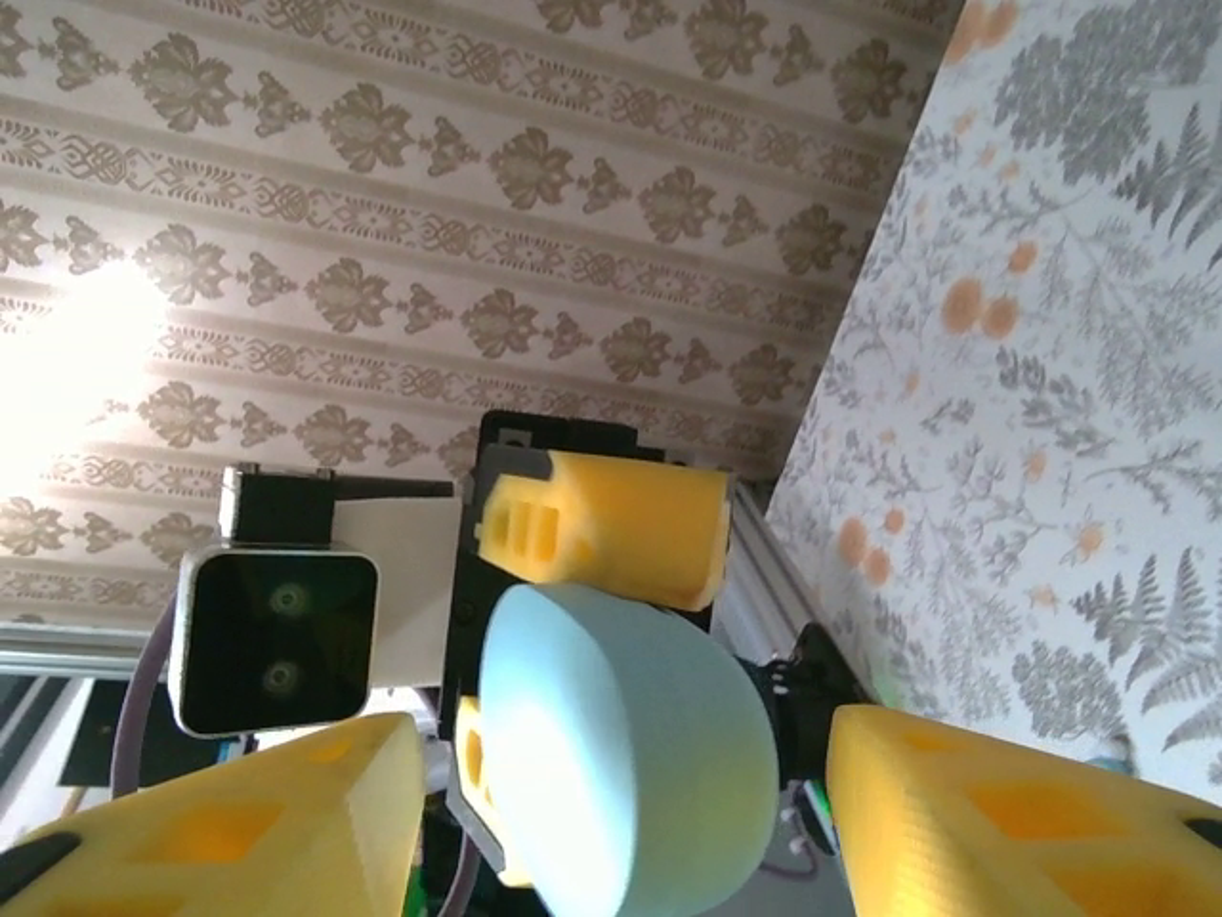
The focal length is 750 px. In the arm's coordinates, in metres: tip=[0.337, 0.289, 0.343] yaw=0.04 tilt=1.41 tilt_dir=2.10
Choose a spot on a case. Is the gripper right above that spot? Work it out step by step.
Case: pixel (611, 726)
Where the gripper would land: (634, 742)
Gap right in the picture ≈ -0.001 m
Gap up in the picture ≈ 0.002 m
Picture right, in the arm's axes = (cos(yaw), sin(yaw)) = (cos(0.04), sin(0.04)) = (0.999, 0.040)
Picture up, in the arm's axes = (-sin(yaw), cos(yaw)) = (-0.040, 0.999)
Move = gap right × picture right + gap up × picture up = -0.001 × (0.999, 0.040) + 0.002 × (-0.040, 0.999) = (-0.001, 0.002) m
Goal = tip + move = (0.337, 0.289) + (-0.001, 0.002) = (0.336, 0.291) m
Distance to move = √((-0.001)² + 0.002²) = 0.002 m
Lined up (within 0.02 m)? 0.002 < 0.02, so yes
